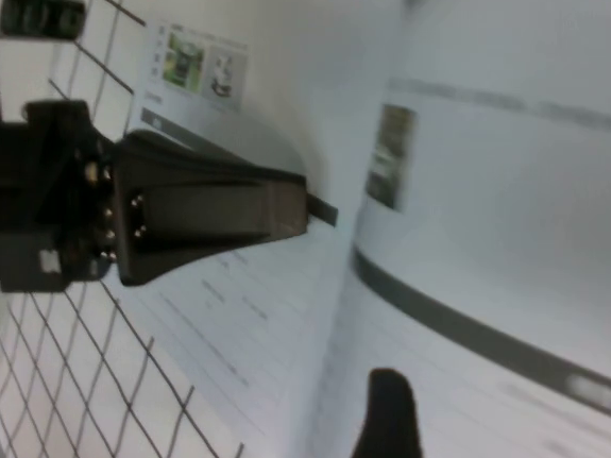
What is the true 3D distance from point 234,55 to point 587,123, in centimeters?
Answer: 17.9 centimeters
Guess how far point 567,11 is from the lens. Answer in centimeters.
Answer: 17.6 centimeters
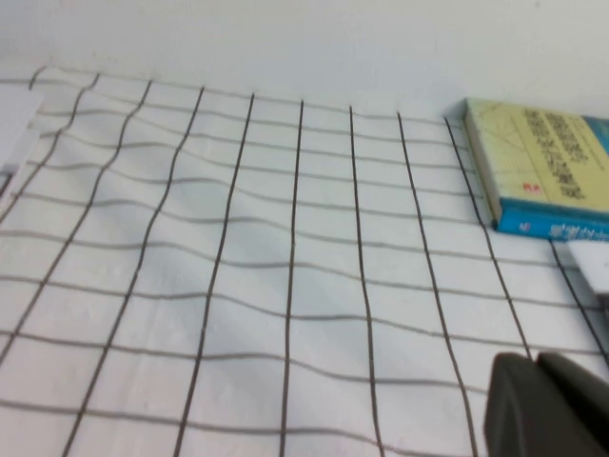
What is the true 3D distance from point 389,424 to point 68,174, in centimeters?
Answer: 28.0 centimeters
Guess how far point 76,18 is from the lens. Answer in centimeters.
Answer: 51.2 centimeters
